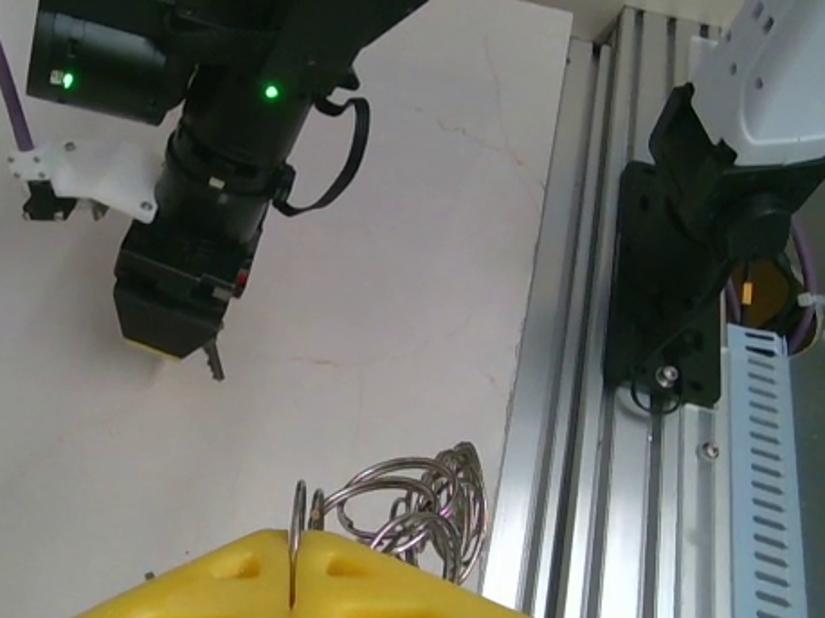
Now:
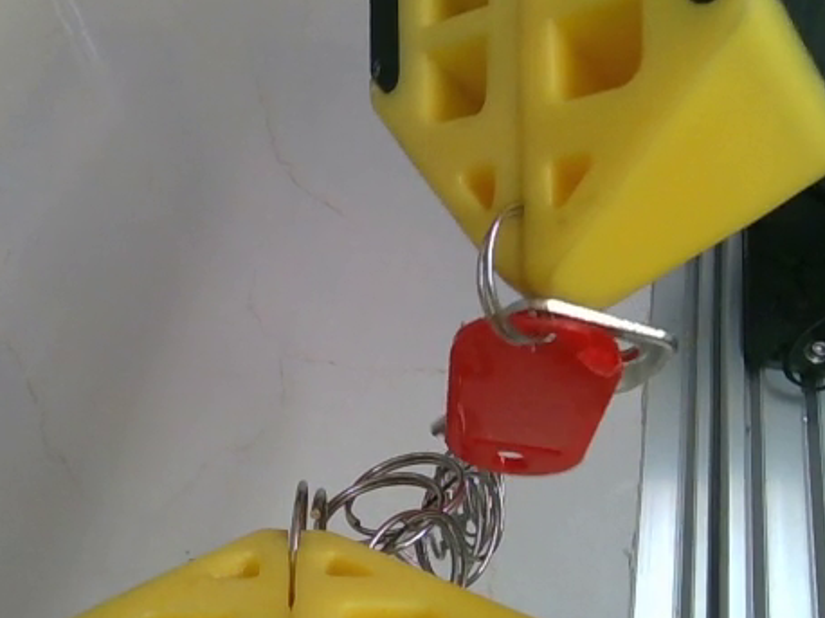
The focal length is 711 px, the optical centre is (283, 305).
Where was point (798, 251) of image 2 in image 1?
[661, 279]
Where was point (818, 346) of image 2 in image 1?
[668, 371]
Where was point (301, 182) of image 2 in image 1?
hidden
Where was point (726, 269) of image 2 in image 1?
[596, 289]
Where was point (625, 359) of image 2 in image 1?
moved
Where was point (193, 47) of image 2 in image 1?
hidden
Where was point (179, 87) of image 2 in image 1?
hidden
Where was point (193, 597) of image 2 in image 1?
on the gripper
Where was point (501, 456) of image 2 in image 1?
moved
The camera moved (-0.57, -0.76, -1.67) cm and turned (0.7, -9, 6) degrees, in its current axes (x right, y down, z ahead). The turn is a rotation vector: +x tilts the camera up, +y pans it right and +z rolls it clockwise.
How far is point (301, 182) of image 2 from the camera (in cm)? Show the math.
Same point in image 1: hidden, so can't triangulate
Depth by eye ~ 56.7 cm
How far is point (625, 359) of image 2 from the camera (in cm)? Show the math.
Same point in image 1: it moved, so can't triangulate
Depth by eye ~ 9.3 cm
